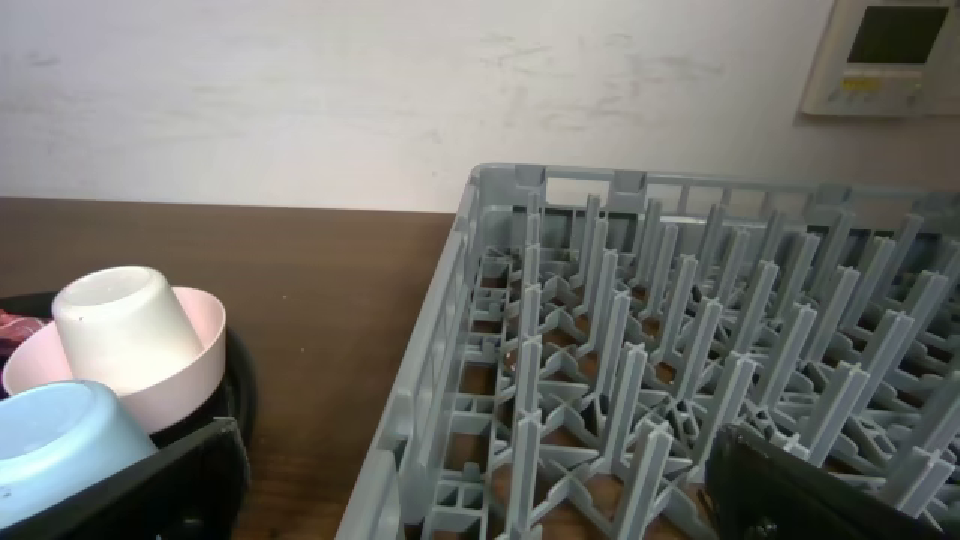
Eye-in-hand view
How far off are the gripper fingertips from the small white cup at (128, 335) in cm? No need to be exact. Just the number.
29
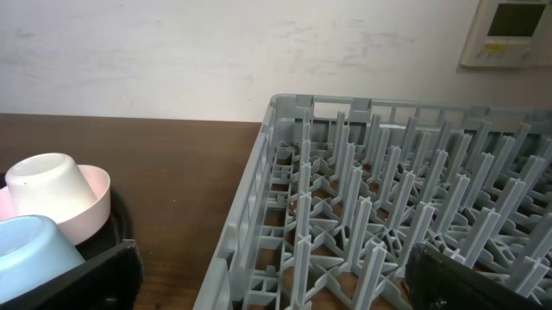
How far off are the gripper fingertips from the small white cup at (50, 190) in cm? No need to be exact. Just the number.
29
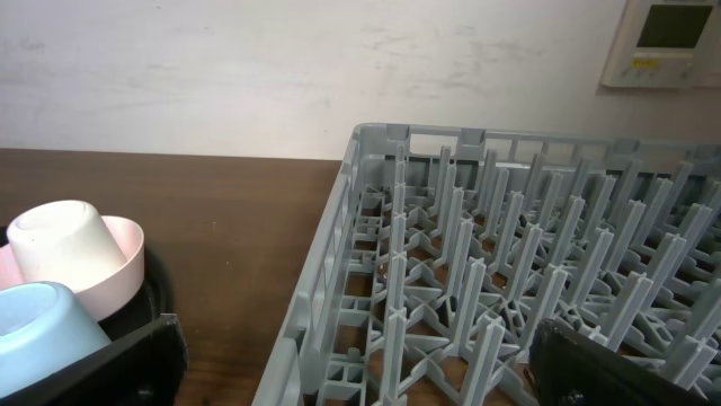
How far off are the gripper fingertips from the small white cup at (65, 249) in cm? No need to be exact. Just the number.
29
